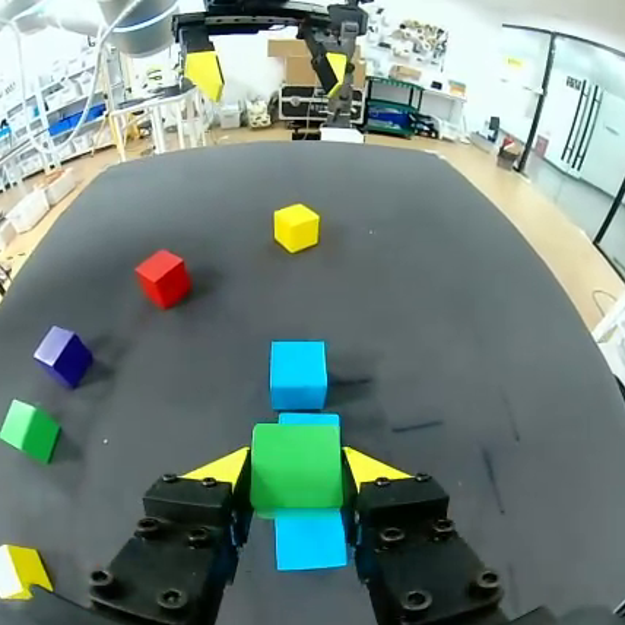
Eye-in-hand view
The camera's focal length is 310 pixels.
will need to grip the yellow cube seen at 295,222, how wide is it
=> 3.9 centimetres
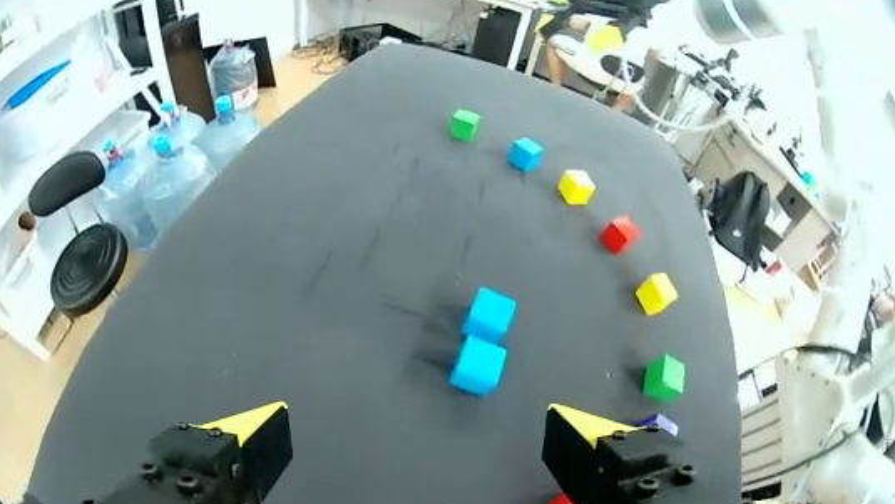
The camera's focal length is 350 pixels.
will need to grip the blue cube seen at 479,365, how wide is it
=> 3.2 centimetres
